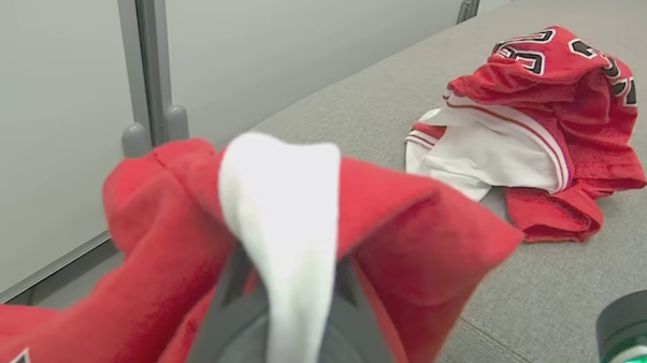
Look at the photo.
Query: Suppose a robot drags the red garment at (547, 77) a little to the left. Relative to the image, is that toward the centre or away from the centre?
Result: toward the centre
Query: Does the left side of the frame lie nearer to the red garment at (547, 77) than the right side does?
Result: no
